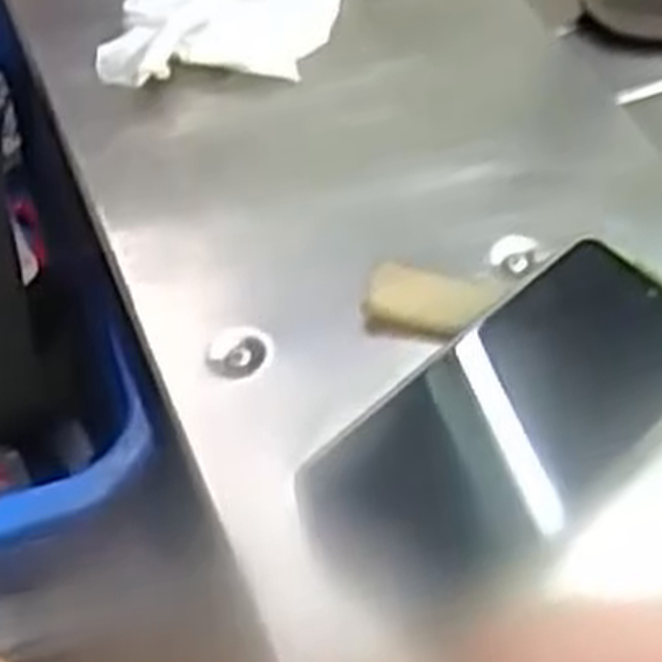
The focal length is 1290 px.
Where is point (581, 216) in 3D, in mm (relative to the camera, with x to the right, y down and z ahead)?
(112, -51, 574)

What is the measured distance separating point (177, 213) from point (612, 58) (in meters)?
0.279

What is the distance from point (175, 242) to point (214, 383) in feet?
0.293

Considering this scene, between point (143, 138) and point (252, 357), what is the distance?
0.159 meters

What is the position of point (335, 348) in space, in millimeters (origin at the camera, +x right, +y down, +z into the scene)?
(2, 7, 526)

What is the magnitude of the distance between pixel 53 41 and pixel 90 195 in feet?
0.999

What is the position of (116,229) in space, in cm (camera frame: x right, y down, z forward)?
(-9.5, -4.5, 57.9)

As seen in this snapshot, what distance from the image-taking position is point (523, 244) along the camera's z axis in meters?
0.555

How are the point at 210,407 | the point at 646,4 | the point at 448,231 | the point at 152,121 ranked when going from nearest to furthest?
1. the point at 210,407
2. the point at 448,231
3. the point at 152,121
4. the point at 646,4

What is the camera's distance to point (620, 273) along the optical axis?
515 mm

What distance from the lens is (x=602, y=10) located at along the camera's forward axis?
0.723 meters

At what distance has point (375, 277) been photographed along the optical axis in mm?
530

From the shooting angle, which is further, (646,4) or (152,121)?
(646,4)

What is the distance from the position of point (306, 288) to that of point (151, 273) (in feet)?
0.228

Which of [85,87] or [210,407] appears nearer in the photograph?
[210,407]

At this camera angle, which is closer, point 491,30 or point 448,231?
point 448,231

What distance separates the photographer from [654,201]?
61.6 centimetres

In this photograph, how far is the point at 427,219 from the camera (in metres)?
0.563

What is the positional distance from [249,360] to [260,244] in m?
0.067

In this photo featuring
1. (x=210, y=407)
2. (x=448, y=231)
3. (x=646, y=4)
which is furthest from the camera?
(x=646, y=4)

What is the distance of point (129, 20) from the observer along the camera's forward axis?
0.609 meters

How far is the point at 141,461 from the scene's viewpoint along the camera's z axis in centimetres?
55.6

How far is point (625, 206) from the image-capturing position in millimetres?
597
